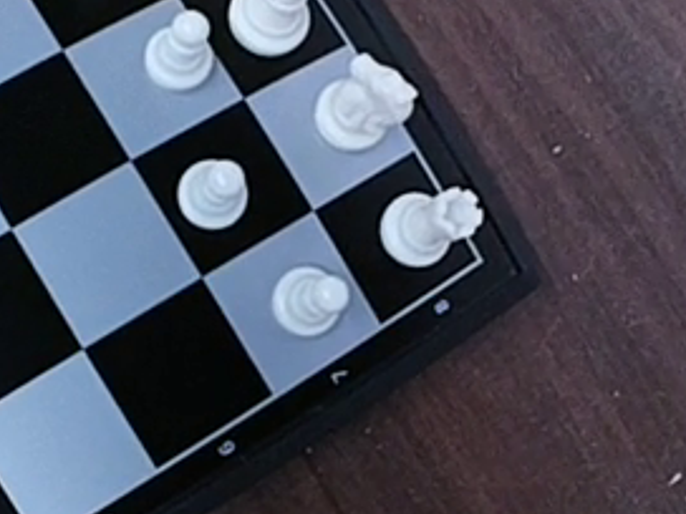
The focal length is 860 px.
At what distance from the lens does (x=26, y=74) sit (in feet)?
0.609

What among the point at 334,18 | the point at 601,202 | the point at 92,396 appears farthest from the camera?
the point at 601,202

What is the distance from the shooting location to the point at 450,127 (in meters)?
0.218

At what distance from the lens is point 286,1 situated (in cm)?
18.6

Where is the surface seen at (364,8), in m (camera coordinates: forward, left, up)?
(0.216, -0.007, 0.064)

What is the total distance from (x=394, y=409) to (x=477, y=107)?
0.291 ft

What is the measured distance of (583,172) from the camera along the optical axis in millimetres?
252

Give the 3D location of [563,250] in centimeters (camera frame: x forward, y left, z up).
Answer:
(24.5, -6.4, 0.2)

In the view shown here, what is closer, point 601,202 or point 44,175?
point 44,175

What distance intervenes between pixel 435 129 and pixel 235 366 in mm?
79

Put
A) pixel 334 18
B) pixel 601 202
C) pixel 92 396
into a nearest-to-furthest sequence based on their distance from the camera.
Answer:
1. pixel 92 396
2. pixel 334 18
3. pixel 601 202

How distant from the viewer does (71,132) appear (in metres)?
0.187

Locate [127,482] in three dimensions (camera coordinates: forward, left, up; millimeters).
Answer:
(180, 47, -50)

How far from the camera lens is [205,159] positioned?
0.196m

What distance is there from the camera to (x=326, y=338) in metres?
0.200

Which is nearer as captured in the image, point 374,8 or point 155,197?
point 155,197

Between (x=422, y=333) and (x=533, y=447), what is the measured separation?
5.4 cm

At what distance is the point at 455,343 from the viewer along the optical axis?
21.2cm

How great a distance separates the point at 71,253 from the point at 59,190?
0.015 m

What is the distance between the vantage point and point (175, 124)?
19.5 cm

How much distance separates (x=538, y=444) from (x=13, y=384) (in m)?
0.142

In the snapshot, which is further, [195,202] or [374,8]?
[374,8]

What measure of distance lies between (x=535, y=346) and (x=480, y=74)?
0.079 m
